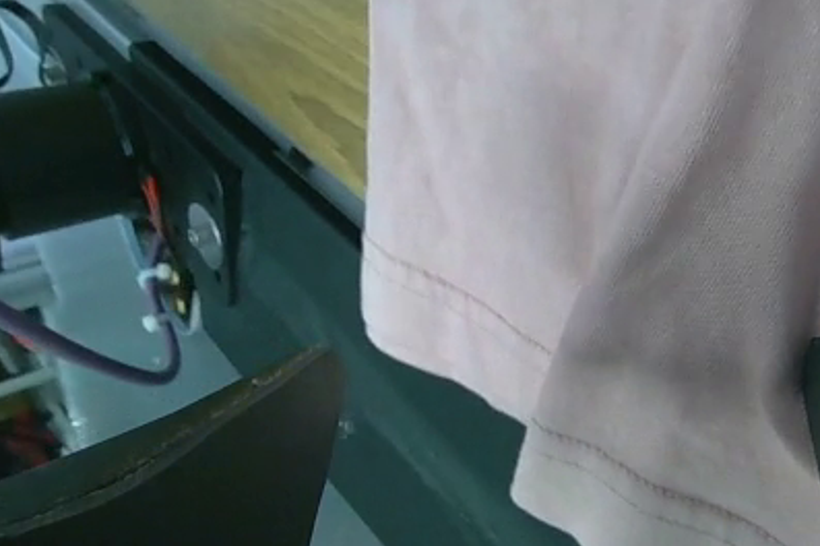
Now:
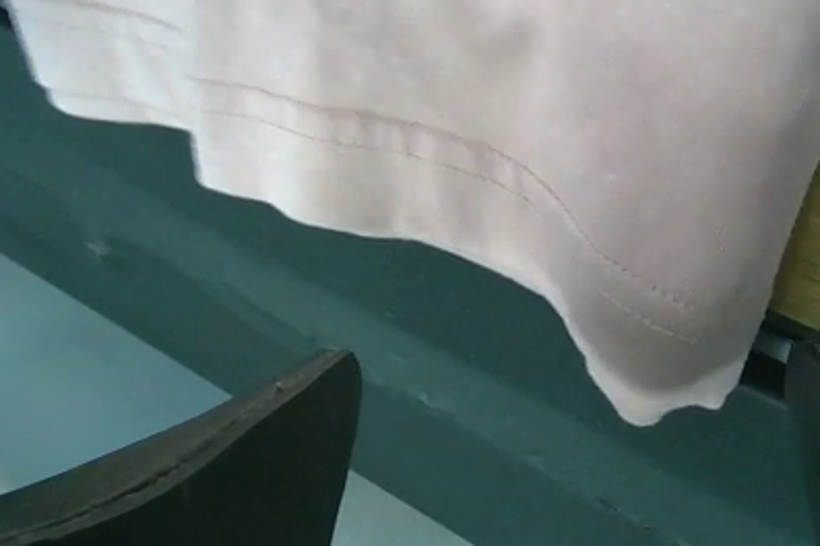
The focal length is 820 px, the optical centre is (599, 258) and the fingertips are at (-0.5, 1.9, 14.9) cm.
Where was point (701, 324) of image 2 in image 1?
out of view
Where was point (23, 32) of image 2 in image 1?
[365, 277]
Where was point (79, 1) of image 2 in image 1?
[427, 273]
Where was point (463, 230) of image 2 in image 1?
out of view
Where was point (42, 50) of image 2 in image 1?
[377, 299]
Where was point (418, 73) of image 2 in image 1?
[758, 476]
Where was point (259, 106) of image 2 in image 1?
[595, 464]
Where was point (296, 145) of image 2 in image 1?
[620, 507]
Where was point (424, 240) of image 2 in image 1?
out of view
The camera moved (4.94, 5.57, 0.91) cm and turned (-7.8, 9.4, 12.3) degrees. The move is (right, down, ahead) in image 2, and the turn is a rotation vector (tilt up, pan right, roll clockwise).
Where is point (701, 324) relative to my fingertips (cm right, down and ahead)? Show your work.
Same point in image 1: out of view, so can't triangulate
Depth ≈ 15.3 cm
Right of the camera = (x - centre x) × depth / focal length = (701 - 599) × 15.3 / 820 = 1.9 cm
Down from the camera = (y - centre y) × depth / focal length = (324 - 258) × 15.3 / 820 = 1.2 cm
Offset = (right, down, depth) - fingertips = (1.9, 1.2, 15.3) - (-0.5, 1.9, 14.9) = (2.4, -0.7, 0.4) cm
If I closed now, would that point be between the fingertips? maybe
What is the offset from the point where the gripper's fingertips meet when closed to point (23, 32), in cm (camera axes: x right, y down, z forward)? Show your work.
Same point in image 1: (365, 277)
Lens distortion: small
Corrected for the turn = (365, 277) rotated by (7.8, -9.4, -12.3) degrees = (209, 231)
Parallax in y = 231 - 32 = 199 px
Pixels from centre = 231 - 258 = -27 px
Depth = (focal length × move down - pixels from centre × move ahead) / parallax = (820 × 5.57 - (-27) × 0.91) / 199 = (4567.4 - (-24.57)) / 199 = 4591.97 / 199 = 23.1 cm
Right of the camera ≈ -16.5 cm
Down from the camera ≈ -6.5 cm
Offset = (right, down, depth) - fingertips = (-16.5, -6.5, 23.1) - (-0.5, 1.9, 14.9) = (-16.0, -8.4, 8.2) cm
If I closed now, would that point be between the fingertips? no
